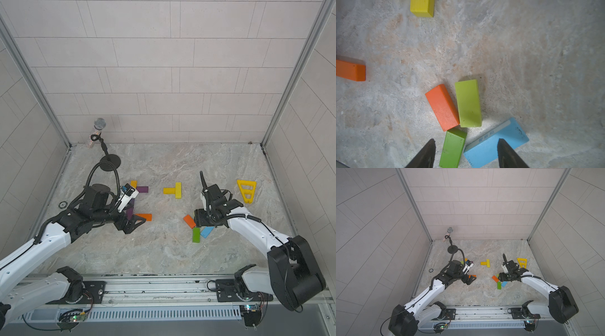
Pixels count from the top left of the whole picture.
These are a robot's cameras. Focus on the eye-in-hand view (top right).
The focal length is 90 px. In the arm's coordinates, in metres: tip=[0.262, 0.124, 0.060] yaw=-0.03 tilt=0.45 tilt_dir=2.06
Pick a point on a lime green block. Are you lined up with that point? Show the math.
Lime green block: pixel (468, 103)
Where the gripper would land: (473, 125)
Gap right in the picture ≈ -0.007 m
Gap up in the picture ≈ 0.030 m
Picture right, in the arm's axes = (cos(yaw), sin(yaw)) = (cos(-0.03), sin(-0.03)) = (1.000, -0.030)
Picture up, in the arm's axes = (-sin(yaw), cos(yaw)) = (0.030, 1.000)
Move = gap right · picture right + gap up · picture up = -0.007 · (1.000, -0.030) + 0.030 · (0.030, 1.000) = (-0.006, 0.030) m
New position = tip + move = (0.262, 0.124) + (-0.006, 0.030) = (0.256, 0.154) m
Distance to move = √((-0.006)² + 0.030²) = 0.031 m
Lined up (within 0.02 m)? 0.031 ≥ 0.02, so no
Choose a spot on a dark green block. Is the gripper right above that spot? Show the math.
Dark green block: pixel (452, 148)
Where the gripper would land: (473, 125)
Gap right in the picture ≈ -0.033 m
Gap up in the picture ≈ -0.037 m
Picture right, in the arm's axes = (cos(yaw), sin(yaw)) = (cos(-0.03), sin(-0.03)) = (1.000, -0.030)
Picture up, in the arm's axes = (-sin(yaw), cos(yaw)) = (0.030, 1.000)
Move = gap right · picture right + gap up · picture up = -0.033 · (1.000, -0.030) + (-0.037) · (0.030, 1.000) = (-0.034, -0.036) m
New position = tip + move = (0.262, 0.124) + (-0.034, -0.036) = (0.228, 0.088) m
Distance to move = √((-0.034)² + (-0.036)²) = 0.050 m
Lined up (within 0.02 m)? 0.050 ≥ 0.02, so no
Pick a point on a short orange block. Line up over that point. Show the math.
Short orange block: pixel (442, 107)
Where the gripper would land: (473, 125)
Gap right in the picture ≈ -0.047 m
Gap up in the picture ≈ 0.022 m
Picture right, in the arm's axes = (cos(yaw), sin(yaw)) = (cos(-0.03), sin(-0.03)) = (1.000, -0.030)
Picture up, in the arm's axes = (-sin(yaw), cos(yaw)) = (0.030, 1.000)
Move = gap right · picture right + gap up · picture up = -0.047 · (1.000, -0.030) + 0.022 · (0.030, 1.000) = (-0.046, 0.023) m
New position = tip + move = (0.262, 0.124) + (-0.046, 0.023) = (0.216, 0.147) m
Distance to move = √((-0.046)² + 0.023²) = 0.051 m
Lined up before moving (within 0.02 m)? 0.051 ≥ 0.02, so no
